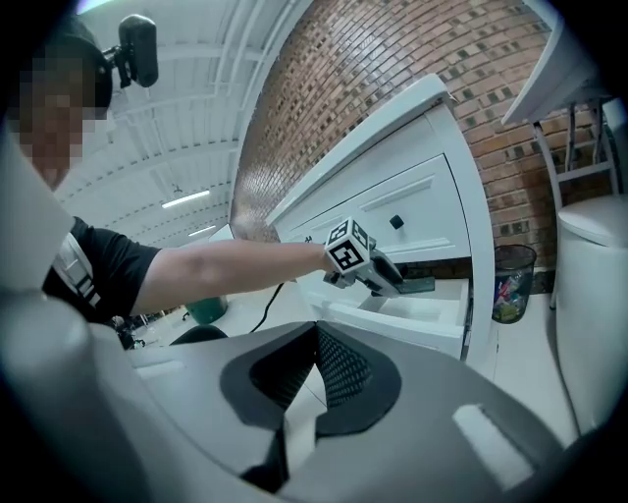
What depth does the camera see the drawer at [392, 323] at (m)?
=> roughly 0.202 m
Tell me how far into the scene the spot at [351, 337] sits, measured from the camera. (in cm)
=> roughly 8.6 cm
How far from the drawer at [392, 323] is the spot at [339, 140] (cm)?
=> roughly 107.7 cm
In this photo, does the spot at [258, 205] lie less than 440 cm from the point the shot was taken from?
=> yes
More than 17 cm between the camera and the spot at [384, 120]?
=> yes
